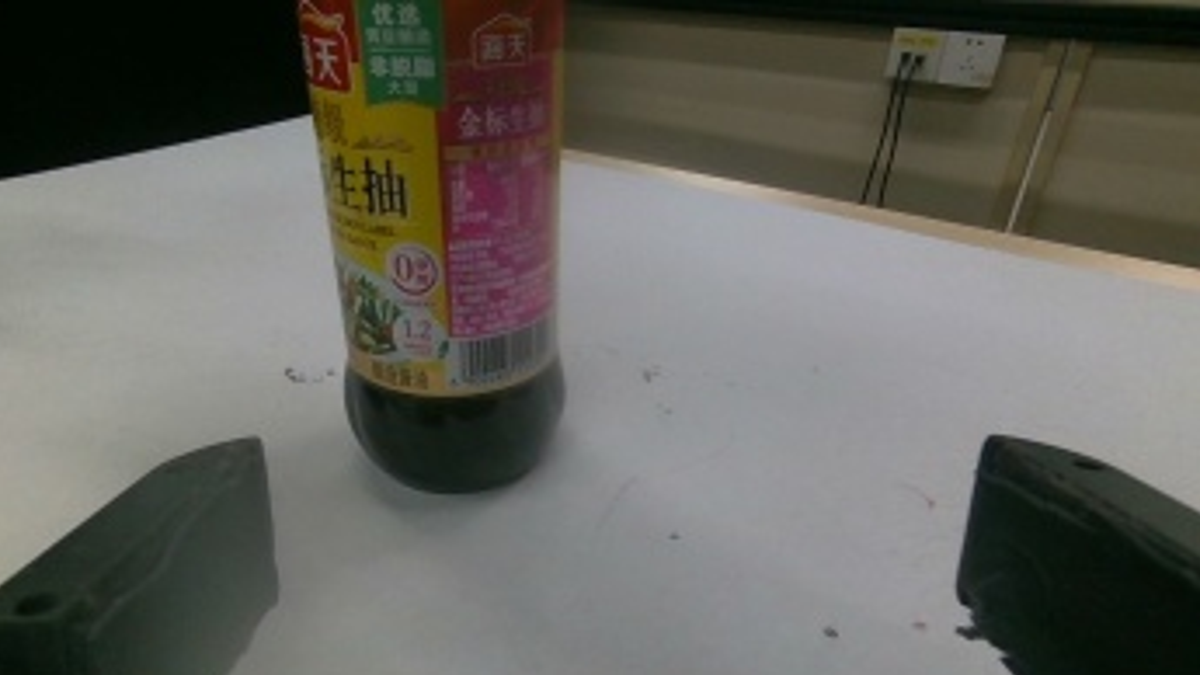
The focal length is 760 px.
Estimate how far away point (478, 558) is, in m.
0.20
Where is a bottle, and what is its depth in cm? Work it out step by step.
Location: (446, 245)
Endpoints: (335, 247), (554, 247)
Size in the image = 554 − 335 = 219 px
Actual size ≈ 5.4 cm
Distance = focal length × actual size ÷ size in the image = 760 × 5.4 ÷ 219 = 18.7 cm
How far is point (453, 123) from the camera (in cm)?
16.2
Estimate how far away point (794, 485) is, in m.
0.22
